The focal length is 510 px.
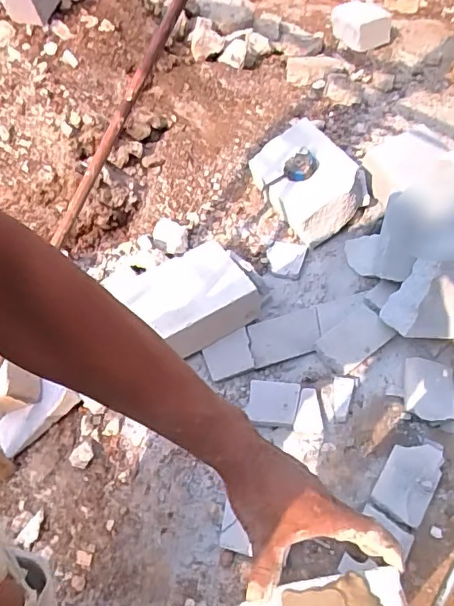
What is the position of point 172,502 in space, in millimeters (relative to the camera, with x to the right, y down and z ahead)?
(-114, 419, 1075)

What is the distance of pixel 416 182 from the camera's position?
133.4cm

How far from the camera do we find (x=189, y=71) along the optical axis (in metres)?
1.68

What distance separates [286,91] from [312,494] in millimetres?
1602

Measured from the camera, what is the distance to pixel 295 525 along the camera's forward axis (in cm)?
40.3

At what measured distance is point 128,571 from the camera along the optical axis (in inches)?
39.74

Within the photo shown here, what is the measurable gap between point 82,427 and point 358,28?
68.46 inches

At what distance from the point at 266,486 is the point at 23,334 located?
215mm

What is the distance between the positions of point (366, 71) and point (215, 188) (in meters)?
0.78

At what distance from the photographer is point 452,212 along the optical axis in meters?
1.29

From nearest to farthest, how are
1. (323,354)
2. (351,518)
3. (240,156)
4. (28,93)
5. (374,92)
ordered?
(351,518) → (323,354) → (28,93) → (240,156) → (374,92)

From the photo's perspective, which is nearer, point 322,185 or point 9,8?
point 322,185

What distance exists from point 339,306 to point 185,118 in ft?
2.49

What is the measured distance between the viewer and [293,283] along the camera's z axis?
1321mm

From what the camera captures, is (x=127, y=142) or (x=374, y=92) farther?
(x=374, y=92)

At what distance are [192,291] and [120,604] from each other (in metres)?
0.65

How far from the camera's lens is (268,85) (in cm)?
179.4

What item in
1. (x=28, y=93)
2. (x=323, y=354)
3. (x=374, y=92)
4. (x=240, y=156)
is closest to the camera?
(x=323, y=354)

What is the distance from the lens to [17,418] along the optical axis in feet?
3.98

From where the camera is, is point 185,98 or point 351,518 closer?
point 351,518

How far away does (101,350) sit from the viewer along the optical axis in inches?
13.79

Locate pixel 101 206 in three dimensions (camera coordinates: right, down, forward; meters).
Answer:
(-0.343, -0.264, 1.401)

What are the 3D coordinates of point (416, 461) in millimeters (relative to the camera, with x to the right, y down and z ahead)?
(383, 320, 1026)
